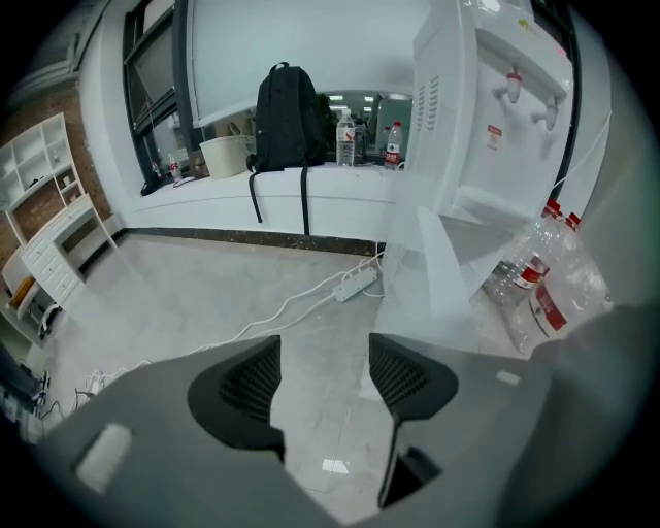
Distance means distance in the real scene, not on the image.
Judging from the image, how far is point (433, 184) from point (341, 263)?

52.8 centimeters

What's the depth to point (343, 279)?

62.1 centimeters

distance camera point (296, 329)

49.6 centimeters

How far is point (433, 184) from me, looking through this camera?

24.2 centimeters

Which would the camera see as farther away: point (325, 381) or point (260, 283)?

point (260, 283)

At what distance from the camera does point (334, 373) appear?

39.0 centimeters

How far does point (341, 263) lie from the point of view of this shot?

72.8 centimeters

